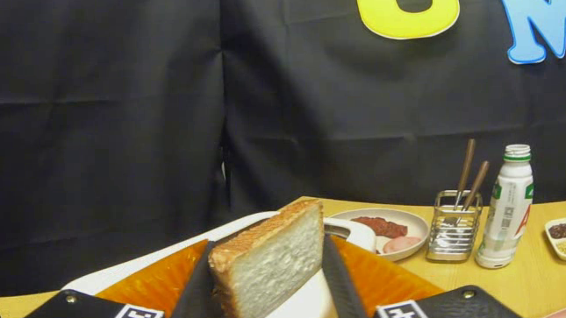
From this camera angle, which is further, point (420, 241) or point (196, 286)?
point (420, 241)

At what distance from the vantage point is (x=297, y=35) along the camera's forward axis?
760 millimetres

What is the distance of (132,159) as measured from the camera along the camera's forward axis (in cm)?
66.3

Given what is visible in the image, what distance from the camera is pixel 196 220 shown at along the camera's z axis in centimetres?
82.2

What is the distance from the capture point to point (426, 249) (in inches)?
15.19

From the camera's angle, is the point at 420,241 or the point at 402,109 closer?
the point at 420,241

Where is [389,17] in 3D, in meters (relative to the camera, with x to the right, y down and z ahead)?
(0.286, -0.416, 0.629)

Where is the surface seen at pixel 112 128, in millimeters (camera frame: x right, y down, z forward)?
(-420, -76, 619)

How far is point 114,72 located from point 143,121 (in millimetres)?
169

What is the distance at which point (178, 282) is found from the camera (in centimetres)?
9.7

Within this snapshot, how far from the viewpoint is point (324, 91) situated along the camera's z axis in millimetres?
749

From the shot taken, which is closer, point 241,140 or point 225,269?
point 225,269

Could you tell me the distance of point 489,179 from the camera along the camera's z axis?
0.57m

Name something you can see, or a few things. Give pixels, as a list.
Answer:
- bread slice [268,264]

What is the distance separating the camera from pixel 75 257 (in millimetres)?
539

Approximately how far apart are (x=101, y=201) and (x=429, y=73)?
881 mm

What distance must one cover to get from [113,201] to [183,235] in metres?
0.25

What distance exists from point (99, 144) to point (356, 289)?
2.267ft
